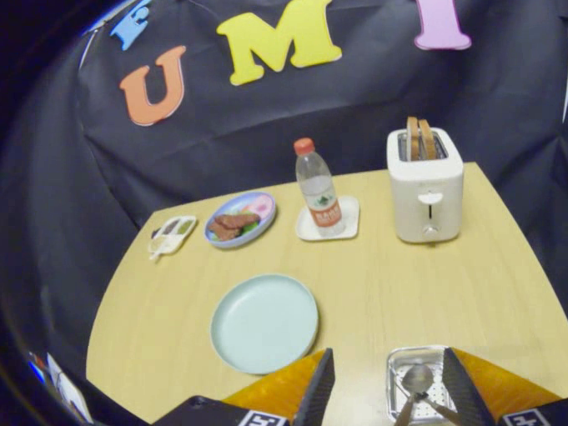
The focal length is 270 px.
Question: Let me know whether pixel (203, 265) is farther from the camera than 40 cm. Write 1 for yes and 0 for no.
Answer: 1

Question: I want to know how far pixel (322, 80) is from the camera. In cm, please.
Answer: about 68.9 cm

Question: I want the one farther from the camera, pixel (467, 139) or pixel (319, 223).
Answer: pixel (467, 139)

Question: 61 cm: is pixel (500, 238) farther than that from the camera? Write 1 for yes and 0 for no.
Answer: 0

